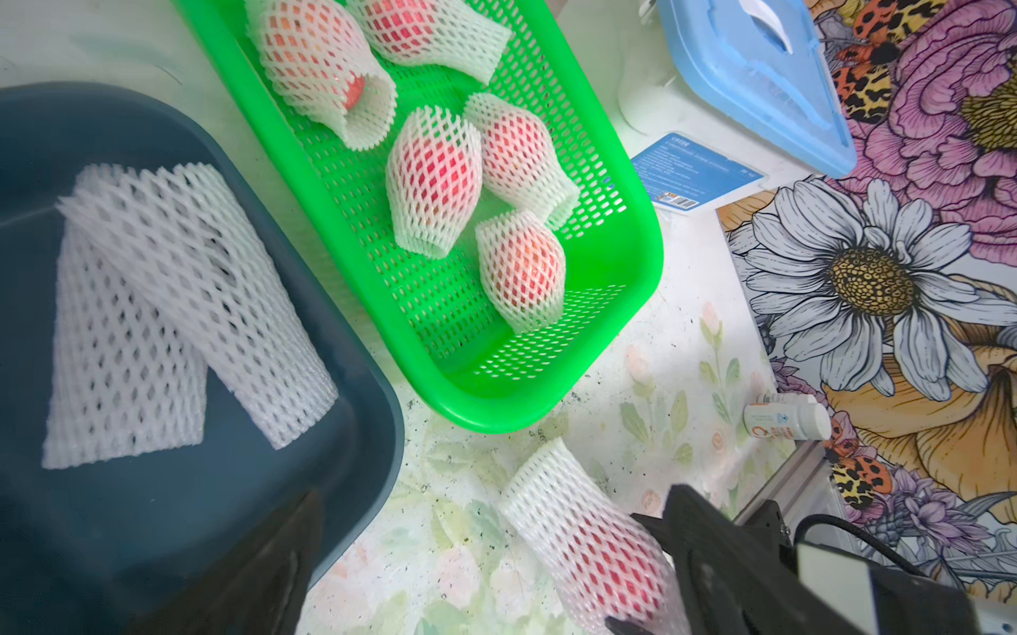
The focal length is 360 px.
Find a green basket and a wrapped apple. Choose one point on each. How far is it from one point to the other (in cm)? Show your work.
Green basket: pixel (633, 307), depth ≈ 28.0 cm
Wrapped apple: pixel (588, 544), depth ≈ 21.3 cm
Difference in the image plane ≈ 14.3 cm
Depth difference = 28.0 − 21.3 = 6.7 cm
Straight-line distance = √(difference in the image plane² + depth difference²) = √(14.3² + 6.7²) = 15.8 cm
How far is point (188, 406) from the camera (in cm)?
18.8
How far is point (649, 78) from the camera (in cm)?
29.2
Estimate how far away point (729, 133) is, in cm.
33.6
